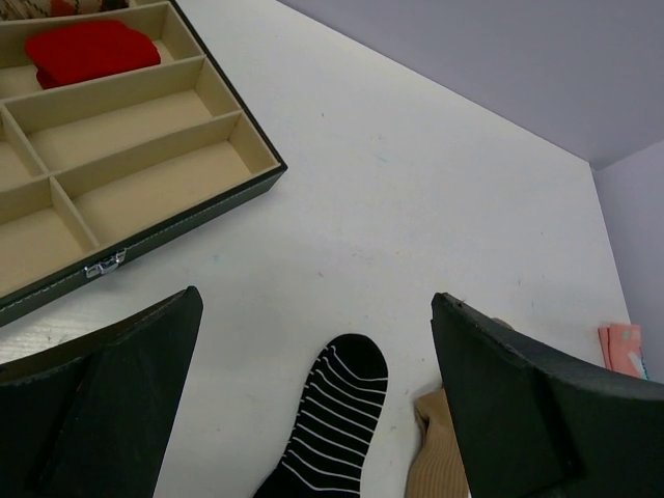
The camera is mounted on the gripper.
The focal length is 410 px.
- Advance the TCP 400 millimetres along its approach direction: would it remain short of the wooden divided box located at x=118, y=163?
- no
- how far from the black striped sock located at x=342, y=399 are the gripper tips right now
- Distance is 24.7 centimetres.
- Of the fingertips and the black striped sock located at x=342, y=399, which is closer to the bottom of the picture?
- The black striped sock located at x=342, y=399 is closer to the bottom edge than the fingertips.
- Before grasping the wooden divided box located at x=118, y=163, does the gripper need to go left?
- yes
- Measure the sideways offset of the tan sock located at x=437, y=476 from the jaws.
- Around 10.5 centimetres to the right.
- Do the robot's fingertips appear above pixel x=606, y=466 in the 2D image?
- Yes.
